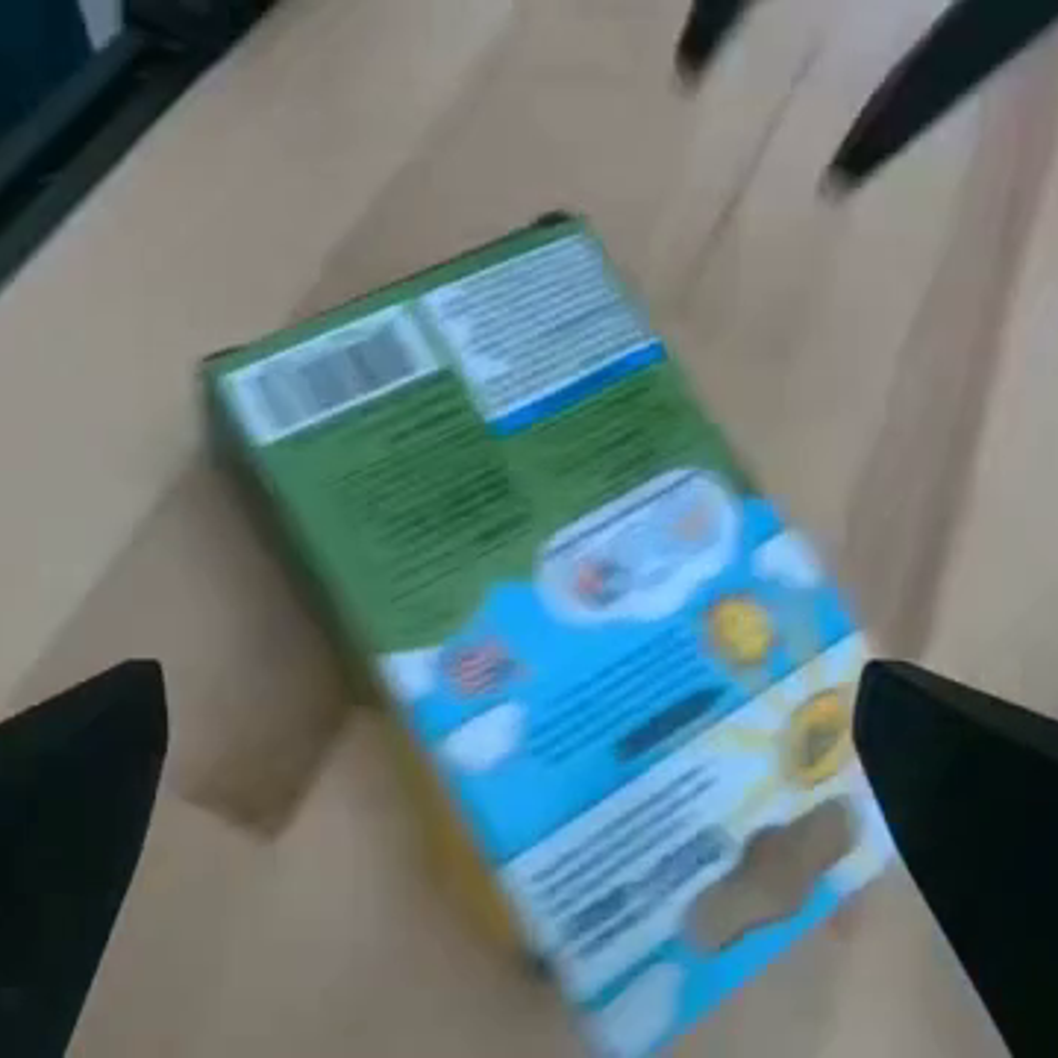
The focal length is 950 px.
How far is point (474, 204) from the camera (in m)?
0.203
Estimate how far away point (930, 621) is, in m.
0.191
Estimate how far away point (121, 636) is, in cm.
15.4
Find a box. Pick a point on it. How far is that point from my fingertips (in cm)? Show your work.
Where the fingertips would meet: pixel (511, 695), depth ≈ 10.9 cm
Box: pixel (595, 627), depth ≈ 14.1 cm
Ahead = object depth − fingertip depth = 14.1 − 10.9 = 3.2 cm
Right of the fingertips ≈ 1.5 cm
Down from the fingertips ≈ -0.5 cm
Total distance = √(ahead² + right² + down²) = √(3.2² + 1.5² + (-0.5)²) = 3.6 cm
